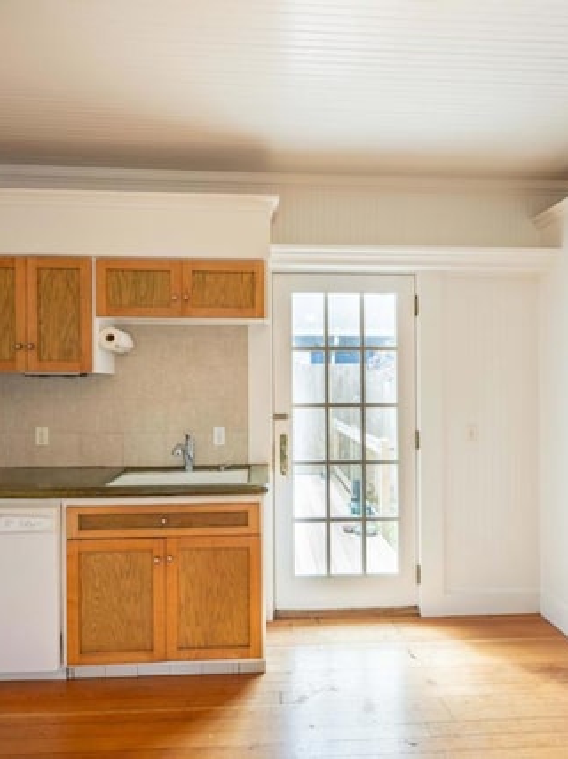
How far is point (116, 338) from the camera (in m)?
3.715
